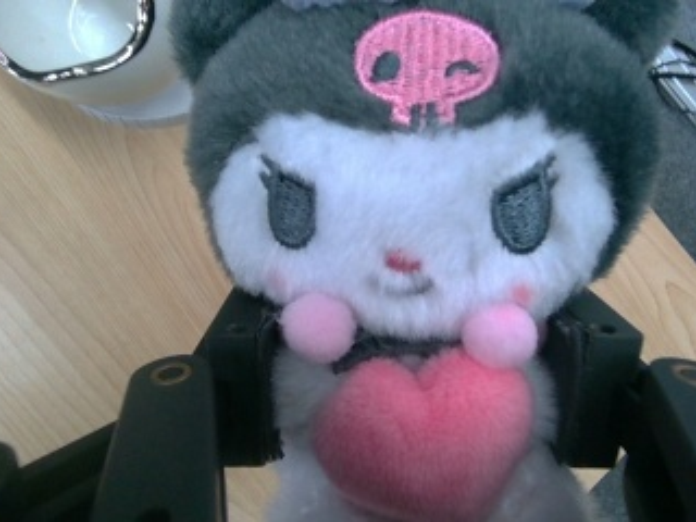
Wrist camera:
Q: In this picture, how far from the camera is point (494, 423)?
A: 2.7 in.
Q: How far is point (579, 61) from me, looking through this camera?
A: 2.5 in.
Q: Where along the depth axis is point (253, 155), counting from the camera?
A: 2.8 in.
